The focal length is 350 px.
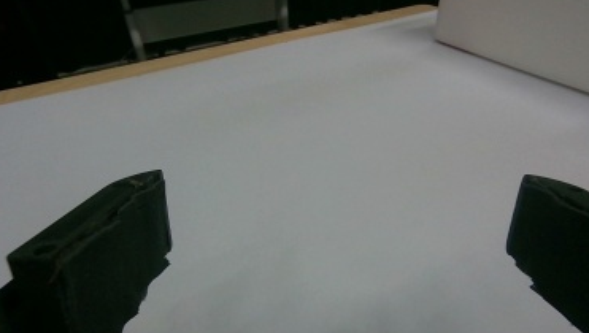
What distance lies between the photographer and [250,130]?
0.31 metres

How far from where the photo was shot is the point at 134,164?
0.27 metres

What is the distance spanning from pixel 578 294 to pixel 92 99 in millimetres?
406

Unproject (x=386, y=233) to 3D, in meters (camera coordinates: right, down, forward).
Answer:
(0.057, 0.042, 0.210)

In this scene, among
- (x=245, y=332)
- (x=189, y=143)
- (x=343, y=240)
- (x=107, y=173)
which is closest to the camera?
(x=245, y=332)

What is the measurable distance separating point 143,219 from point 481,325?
165 millimetres

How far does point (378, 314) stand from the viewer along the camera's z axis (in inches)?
6.64

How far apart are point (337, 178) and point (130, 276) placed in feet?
0.63

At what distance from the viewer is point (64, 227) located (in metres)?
0.06

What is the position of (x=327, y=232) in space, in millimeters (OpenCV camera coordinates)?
(21, 41, 212)

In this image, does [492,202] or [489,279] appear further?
[492,202]

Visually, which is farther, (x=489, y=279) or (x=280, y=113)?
(x=280, y=113)

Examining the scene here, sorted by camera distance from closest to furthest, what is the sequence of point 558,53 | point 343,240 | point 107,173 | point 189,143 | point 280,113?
point 343,240 < point 107,173 < point 189,143 < point 280,113 < point 558,53

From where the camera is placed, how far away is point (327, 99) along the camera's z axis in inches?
13.77

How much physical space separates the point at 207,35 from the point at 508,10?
174.0 centimetres

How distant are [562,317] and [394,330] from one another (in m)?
0.09

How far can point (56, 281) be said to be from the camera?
55mm

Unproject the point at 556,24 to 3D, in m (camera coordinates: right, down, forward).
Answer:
(0.269, -0.146, 0.344)

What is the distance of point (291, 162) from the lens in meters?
0.27

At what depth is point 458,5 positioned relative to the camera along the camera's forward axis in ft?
1.39

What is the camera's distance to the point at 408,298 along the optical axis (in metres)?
0.17

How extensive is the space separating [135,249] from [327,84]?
1.075 feet

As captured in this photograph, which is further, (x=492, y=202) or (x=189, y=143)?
(x=189, y=143)
